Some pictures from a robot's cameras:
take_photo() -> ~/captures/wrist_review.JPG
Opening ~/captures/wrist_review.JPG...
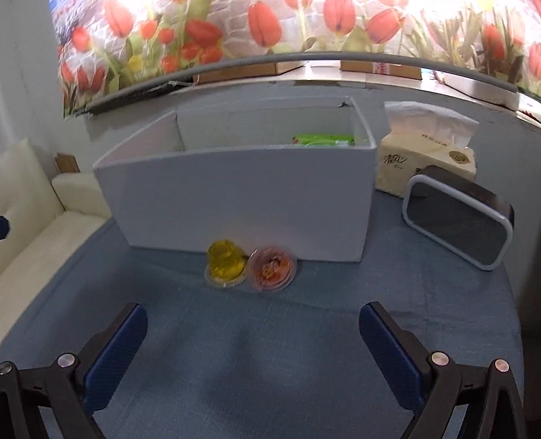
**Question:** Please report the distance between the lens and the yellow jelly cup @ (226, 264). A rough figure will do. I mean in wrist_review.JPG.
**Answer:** 24cm

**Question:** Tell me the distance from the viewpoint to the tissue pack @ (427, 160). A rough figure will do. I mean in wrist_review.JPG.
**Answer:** 27cm

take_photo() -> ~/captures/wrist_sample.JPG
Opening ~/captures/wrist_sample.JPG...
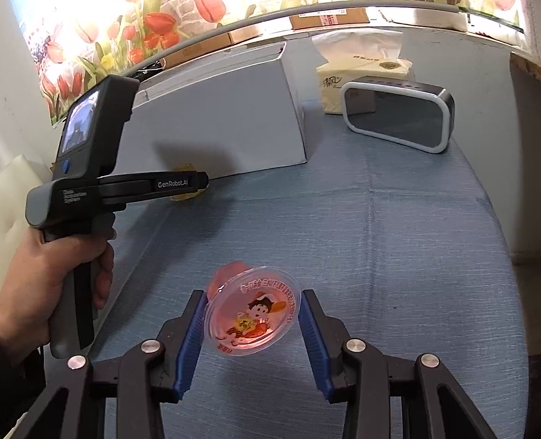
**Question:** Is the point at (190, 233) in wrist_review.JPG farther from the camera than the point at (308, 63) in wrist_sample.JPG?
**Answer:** No

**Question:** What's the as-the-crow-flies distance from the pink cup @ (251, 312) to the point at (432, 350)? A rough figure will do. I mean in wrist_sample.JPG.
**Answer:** 11cm

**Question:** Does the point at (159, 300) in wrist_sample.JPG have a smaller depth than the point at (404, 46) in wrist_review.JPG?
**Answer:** Yes

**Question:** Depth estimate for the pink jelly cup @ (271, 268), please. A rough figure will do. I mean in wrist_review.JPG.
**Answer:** 22cm

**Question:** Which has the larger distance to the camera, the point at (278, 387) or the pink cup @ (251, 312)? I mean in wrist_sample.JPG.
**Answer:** The point at (278, 387)

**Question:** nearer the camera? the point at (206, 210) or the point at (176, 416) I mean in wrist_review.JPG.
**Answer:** The point at (176, 416)

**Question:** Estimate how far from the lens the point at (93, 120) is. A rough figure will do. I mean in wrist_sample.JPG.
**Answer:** 13cm

